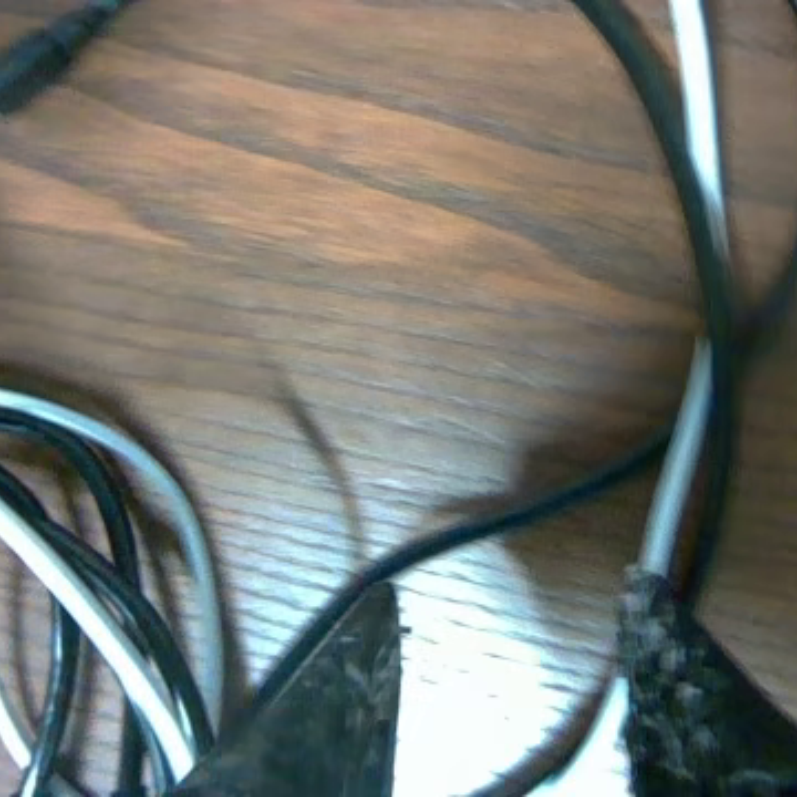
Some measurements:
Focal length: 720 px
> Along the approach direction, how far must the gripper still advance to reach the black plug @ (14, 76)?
8.9 centimetres
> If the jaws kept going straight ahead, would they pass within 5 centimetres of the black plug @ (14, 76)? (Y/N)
N
